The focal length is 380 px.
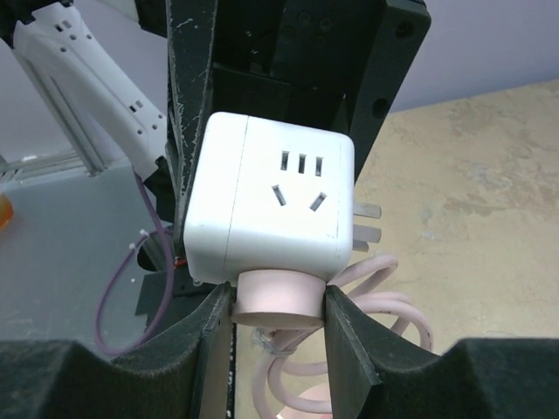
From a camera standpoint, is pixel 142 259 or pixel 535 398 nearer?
pixel 535 398

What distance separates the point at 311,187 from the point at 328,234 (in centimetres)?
1.8

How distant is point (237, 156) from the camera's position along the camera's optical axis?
0.135 metres

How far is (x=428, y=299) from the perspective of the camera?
16.13 inches

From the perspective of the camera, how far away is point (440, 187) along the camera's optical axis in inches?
21.20

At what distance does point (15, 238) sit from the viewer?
0.651 m

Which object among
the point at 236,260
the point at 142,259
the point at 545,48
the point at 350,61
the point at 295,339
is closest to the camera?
the point at 236,260

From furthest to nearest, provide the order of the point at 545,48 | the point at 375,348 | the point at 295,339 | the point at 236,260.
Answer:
the point at 545,48
the point at 295,339
the point at 236,260
the point at 375,348

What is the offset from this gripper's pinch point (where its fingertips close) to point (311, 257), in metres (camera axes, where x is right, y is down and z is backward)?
(0.011, -0.012, 0.020)

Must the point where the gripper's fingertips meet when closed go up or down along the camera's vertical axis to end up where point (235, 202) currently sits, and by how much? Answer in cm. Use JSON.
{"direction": "up", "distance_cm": 3.0}

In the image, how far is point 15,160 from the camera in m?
0.924

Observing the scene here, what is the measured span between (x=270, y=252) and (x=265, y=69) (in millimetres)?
101

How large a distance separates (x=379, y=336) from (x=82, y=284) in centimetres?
54.0

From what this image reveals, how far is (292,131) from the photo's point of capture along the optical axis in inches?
5.64

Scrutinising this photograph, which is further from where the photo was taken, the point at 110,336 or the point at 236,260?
the point at 110,336

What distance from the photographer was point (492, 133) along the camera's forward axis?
1.985ft

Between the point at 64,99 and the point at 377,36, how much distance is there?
0.684 metres

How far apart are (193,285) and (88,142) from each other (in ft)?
1.409

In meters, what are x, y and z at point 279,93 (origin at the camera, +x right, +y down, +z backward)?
(0.000, -0.058, -0.191)

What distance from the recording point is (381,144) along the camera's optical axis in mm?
647

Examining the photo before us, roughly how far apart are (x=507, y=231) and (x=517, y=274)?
2.61 inches

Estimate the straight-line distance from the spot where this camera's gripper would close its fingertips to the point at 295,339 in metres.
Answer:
0.028

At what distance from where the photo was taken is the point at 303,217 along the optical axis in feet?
0.423

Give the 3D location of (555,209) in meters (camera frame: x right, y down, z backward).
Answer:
(0.345, 0.001, -0.464)

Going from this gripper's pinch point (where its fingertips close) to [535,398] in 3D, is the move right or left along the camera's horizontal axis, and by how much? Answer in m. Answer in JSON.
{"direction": "right", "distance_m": 0.021}

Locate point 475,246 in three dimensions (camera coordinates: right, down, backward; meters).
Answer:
(0.235, 0.045, -0.449)

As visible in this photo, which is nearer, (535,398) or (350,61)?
(535,398)
